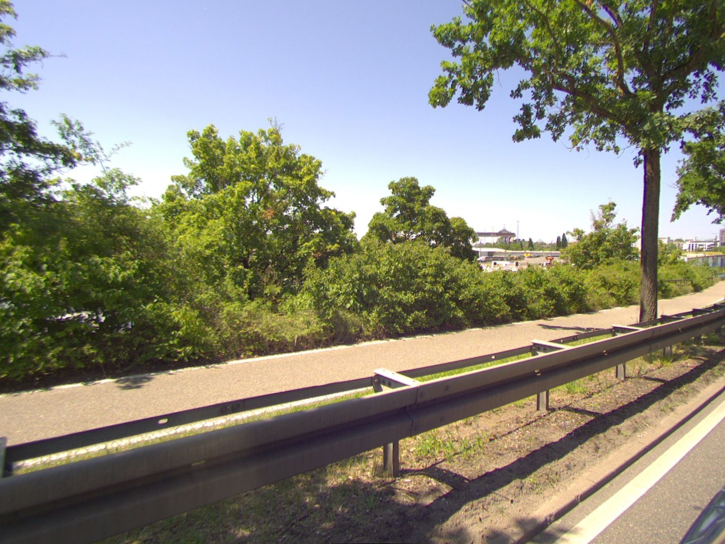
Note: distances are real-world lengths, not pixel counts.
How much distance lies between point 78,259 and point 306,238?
13.9ft

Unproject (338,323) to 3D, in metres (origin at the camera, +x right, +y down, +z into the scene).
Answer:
(-0.39, 0.80, 7.30)

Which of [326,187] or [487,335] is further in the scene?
[326,187]

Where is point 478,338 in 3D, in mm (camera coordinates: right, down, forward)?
(2048, 1131, 7865)

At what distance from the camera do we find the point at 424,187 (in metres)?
18.2

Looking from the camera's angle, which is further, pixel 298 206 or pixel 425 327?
pixel 298 206

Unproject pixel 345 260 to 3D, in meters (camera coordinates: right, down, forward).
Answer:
(-0.31, -0.20, 8.34)

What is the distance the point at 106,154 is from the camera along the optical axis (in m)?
6.66

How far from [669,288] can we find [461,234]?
37.6ft

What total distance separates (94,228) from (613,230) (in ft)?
81.8

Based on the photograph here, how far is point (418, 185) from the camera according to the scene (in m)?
18.5

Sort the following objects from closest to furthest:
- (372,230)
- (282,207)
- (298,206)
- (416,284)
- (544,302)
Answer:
1. (416,284)
2. (282,207)
3. (298,206)
4. (544,302)
5. (372,230)

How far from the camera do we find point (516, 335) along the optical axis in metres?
8.40

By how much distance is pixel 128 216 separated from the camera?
6187mm

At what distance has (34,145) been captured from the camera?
7.17m

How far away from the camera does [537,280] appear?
39.9ft

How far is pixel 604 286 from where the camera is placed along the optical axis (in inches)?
602

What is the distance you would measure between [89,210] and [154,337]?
190 centimetres

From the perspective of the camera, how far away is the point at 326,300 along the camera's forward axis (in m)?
7.44

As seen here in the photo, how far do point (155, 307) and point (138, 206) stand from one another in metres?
2.02

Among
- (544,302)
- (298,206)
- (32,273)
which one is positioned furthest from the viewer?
(544,302)

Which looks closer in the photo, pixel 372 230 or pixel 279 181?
pixel 279 181

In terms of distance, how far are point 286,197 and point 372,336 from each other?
3.39 m
